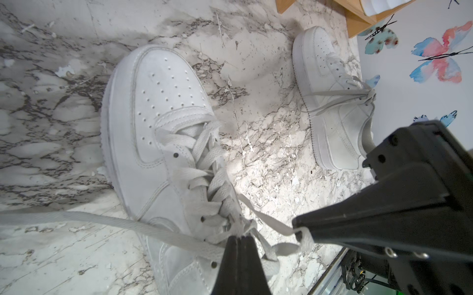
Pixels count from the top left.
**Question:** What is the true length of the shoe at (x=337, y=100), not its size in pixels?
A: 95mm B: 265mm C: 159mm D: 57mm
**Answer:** B

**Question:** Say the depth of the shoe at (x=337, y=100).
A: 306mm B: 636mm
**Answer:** A

